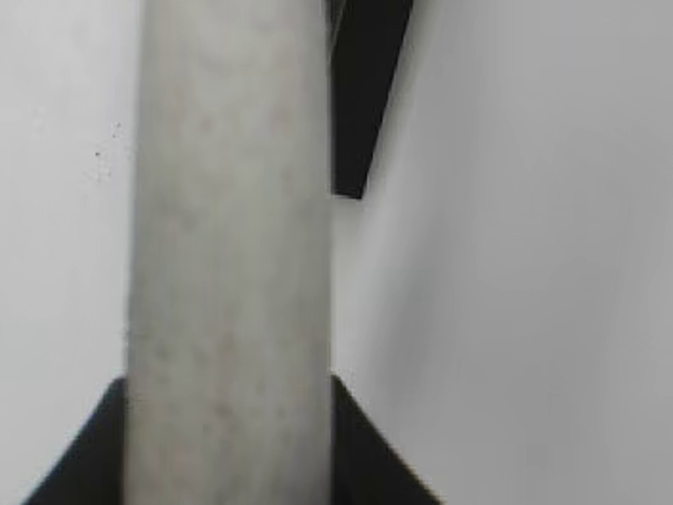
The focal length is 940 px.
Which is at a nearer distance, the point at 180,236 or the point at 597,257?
the point at 180,236

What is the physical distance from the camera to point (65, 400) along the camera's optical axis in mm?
351

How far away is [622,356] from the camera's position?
363 millimetres

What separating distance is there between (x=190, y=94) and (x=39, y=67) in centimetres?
26.6

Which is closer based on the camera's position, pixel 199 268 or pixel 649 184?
pixel 199 268

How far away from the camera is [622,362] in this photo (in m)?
0.363

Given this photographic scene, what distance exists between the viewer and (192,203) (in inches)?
3.41

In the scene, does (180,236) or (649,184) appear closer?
(180,236)

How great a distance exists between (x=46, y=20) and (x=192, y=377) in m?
0.275

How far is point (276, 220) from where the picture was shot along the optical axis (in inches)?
3.45

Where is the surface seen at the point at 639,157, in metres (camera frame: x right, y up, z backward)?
(0.107, 0.034, -0.351)

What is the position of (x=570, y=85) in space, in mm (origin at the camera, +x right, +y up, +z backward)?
(82, 59, -345)

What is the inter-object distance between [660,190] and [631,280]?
3.4 centimetres

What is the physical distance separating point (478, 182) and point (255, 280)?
0.884 feet

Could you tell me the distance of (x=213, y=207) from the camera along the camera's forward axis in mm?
86

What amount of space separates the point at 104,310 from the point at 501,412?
15.5cm

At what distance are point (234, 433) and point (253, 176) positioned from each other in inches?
0.94

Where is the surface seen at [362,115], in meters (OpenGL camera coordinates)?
(0.009, 0.049, -0.338)

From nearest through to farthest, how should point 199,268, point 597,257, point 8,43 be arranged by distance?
point 199,268 → point 8,43 → point 597,257

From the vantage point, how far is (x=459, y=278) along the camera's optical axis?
354 millimetres

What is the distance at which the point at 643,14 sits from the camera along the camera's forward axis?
0.342 m

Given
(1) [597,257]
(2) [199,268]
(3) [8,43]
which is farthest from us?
(1) [597,257]

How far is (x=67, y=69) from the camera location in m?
0.332
